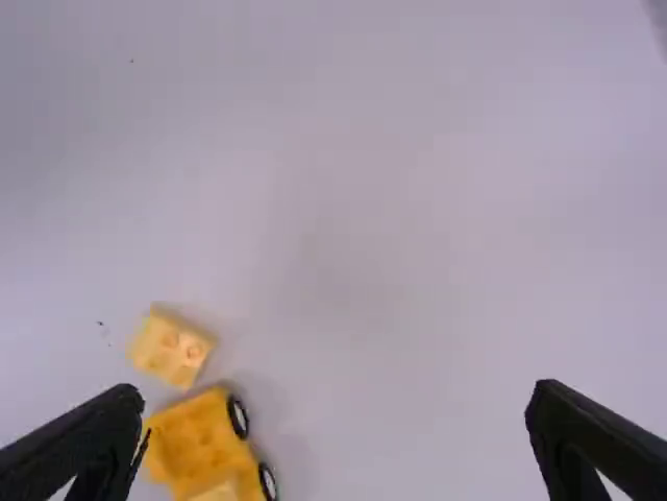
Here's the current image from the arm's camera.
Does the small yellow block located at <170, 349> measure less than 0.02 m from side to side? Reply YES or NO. NO
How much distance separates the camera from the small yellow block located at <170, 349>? ~23.2 cm
